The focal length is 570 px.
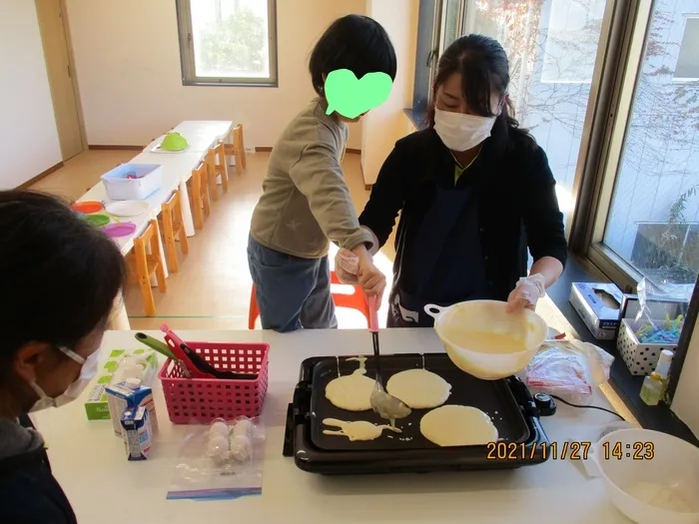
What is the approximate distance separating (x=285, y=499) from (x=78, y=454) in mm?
398

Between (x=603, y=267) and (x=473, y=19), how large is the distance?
2.39m

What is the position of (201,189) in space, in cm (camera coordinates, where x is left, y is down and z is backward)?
(115, -56, -441)

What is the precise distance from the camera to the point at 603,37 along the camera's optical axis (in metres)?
1.72

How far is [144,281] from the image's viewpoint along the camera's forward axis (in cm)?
297

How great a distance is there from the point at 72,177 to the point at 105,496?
516 centimetres

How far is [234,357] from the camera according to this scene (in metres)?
1.26

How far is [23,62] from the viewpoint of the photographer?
16.0ft

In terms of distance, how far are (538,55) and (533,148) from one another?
138cm

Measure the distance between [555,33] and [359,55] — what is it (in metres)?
1.44

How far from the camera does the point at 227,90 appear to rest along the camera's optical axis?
20.3 ft

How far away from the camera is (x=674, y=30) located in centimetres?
153

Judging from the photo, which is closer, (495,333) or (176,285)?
(495,333)

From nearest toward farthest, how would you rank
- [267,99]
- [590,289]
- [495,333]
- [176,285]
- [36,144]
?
[495,333], [590,289], [176,285], [36,144], [267,99]

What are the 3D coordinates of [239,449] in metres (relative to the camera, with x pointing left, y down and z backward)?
(0.20, 0.33, -1.01)

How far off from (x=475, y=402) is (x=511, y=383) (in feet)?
0.29

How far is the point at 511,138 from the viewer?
139 cm

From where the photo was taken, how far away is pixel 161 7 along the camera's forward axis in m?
5.83

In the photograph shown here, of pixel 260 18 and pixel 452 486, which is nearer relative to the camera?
pixel 452 486

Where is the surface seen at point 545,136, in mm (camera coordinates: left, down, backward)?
(-865, -555, -2510)

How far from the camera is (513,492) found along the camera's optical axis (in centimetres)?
98

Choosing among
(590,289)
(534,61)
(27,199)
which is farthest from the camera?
(534,61)
